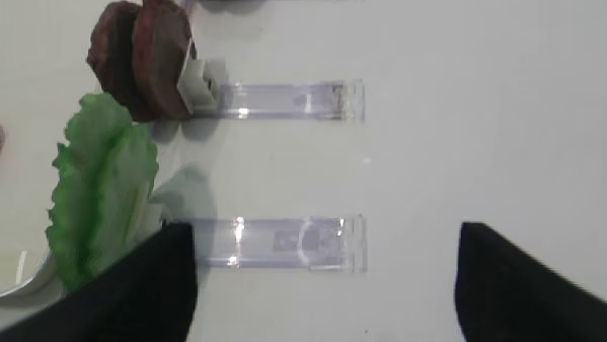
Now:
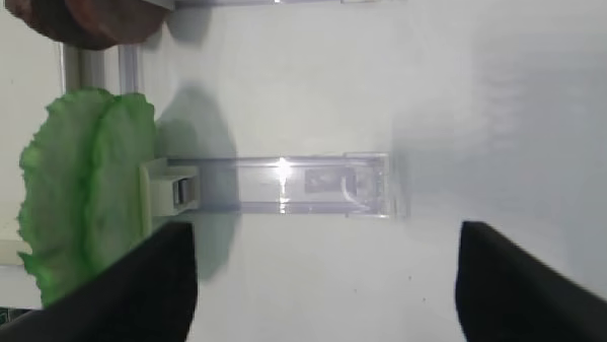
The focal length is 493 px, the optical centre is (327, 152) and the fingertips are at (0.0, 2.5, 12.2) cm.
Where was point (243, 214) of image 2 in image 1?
[213, 269]
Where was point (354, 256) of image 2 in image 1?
[313, 309]
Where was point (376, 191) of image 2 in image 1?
[337, 248]
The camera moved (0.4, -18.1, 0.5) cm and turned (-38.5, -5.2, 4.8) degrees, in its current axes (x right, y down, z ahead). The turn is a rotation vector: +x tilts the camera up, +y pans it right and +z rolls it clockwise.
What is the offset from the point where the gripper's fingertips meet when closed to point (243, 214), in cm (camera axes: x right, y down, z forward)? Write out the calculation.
In image 1: (213, 269)
Lens distortion: small
Corrected for the turn = (213, 269) rotated by (38.5, 5.2, -4.8) degrees = (251, -70)
Disparity in y = -70 - 214 = -284 px
Pixels from centre = -70 - 152 = -222 px
Depth = (focal length * move down - pixels from centre * move ahead) / disparity = (493 * (-18.1) - (-222) * 0.5) / (-284) = (-8923.3 - (-111)) / (-284) = -8812.3 / (-284) = 31.0 cm
Right of the camera = (x - centre x) * depth / focal length = (243 - 327) * 31.0 / 493 = -5.3 cm
Down from the camera = (y - centre y) * depth / focal length = (214 - 152) * 31.0 / 493 = 3.9 cm
From the fingertips = (right, down, depth) - fingertips = (-5.3, 3.9, 31.0) - (0.0, 2.5, 12.2) = (-5.3, 1.4, 18.8) cm
Between the fingers? no
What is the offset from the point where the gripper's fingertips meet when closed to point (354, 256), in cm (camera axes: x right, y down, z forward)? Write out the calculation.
In image 1: (313, 309)
Lens distortion: small
Corrected for the turn = (313, 309) rotated by (38.5, 5.2, -4.8) degrees = (359, -37)
Disparity in y = -37 - 256 = -293 px
Pixels from centre = -37 - 152 = -189 px
Depth = (focal length * move down - pixels from centre * move ahead) / disparity = (493 * (-18.1) - (-189) * 0.5) / (-293) = (-8923.3 - (-94.5)) / (-293) = -8828.8 / (-293) = 30.1 cm
Right of the camera = (x - centre x) * depth / focal length = (354 - 327) * 30.1 / 493 = 1.6 cm
Down from the camera = (y - centre y) * depth / focal length = (256 - 152) * 30.1 / 493 = 6.3 cm
From the fingertips = (right, down, depth) - fingertips = (1.6, 6.3, 30.1) - (0.0, 2.5, 12.2) = (1.6, 3.8, 17.9) cm
Between the fingers? no
